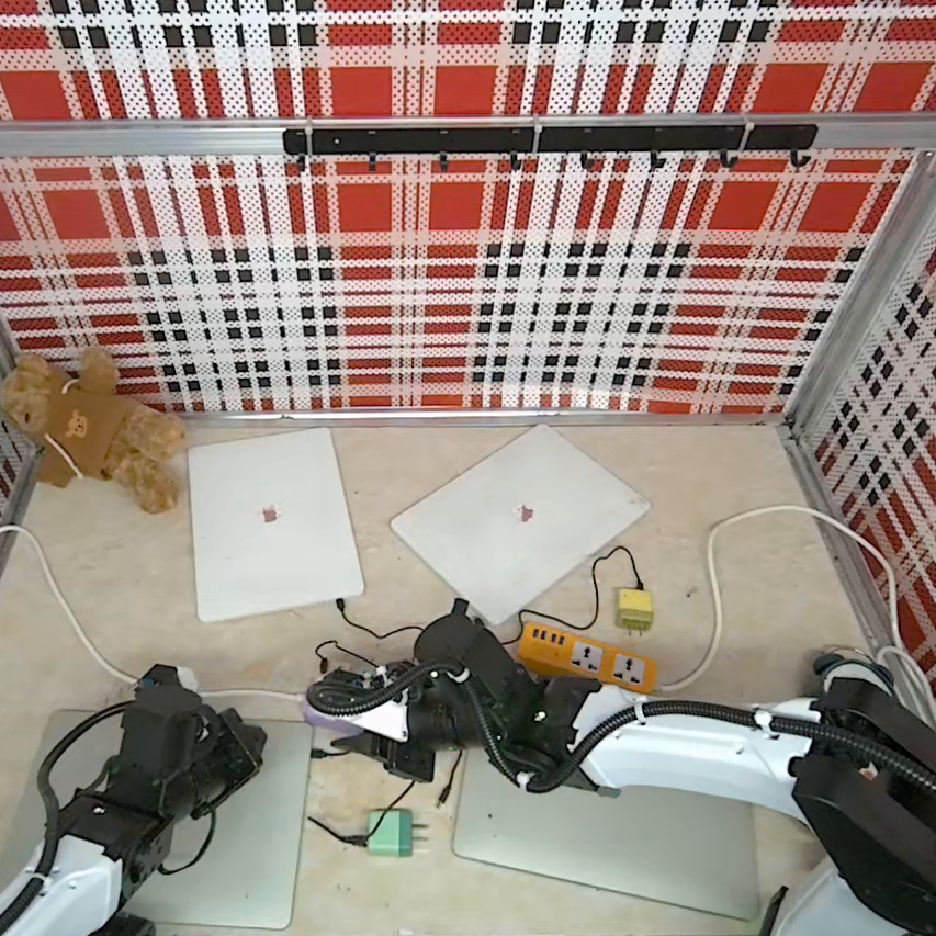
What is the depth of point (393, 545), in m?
1.09
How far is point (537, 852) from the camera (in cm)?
111.3
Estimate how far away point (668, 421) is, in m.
1.28
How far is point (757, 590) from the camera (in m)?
1.04
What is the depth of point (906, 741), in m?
0.47
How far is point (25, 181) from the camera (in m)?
0.97
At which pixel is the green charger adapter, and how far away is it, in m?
(396, 831), 0.827 m
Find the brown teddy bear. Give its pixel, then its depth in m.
(81, 424), 1.117 m
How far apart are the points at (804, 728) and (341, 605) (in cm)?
61.9
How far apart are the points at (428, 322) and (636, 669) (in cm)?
55.8
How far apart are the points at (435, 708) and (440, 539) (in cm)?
41.0
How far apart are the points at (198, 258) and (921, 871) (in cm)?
98.0
